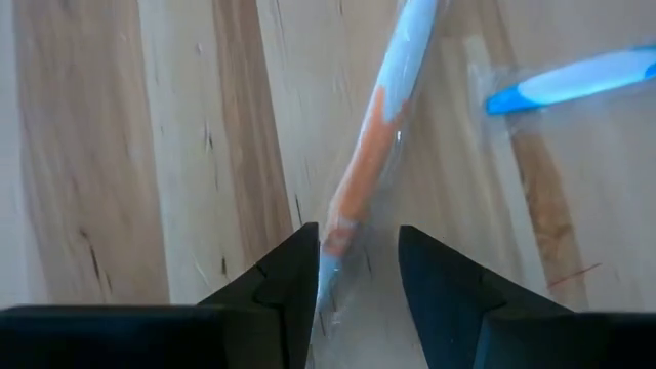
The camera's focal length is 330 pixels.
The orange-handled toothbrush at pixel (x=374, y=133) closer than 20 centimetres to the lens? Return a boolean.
true
